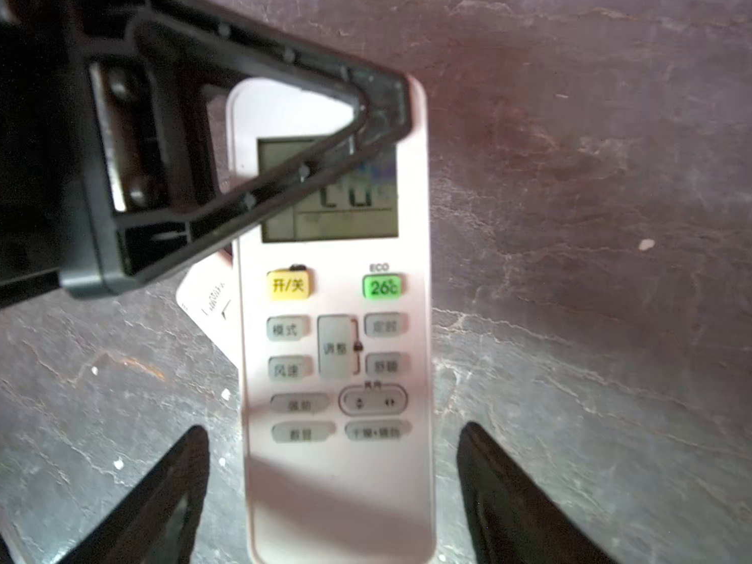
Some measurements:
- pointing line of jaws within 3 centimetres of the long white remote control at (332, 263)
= No.
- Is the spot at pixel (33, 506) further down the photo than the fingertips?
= Yes.
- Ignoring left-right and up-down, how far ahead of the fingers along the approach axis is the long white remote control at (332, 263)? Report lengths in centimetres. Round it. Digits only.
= 2
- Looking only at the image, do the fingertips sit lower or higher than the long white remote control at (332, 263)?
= Lower.
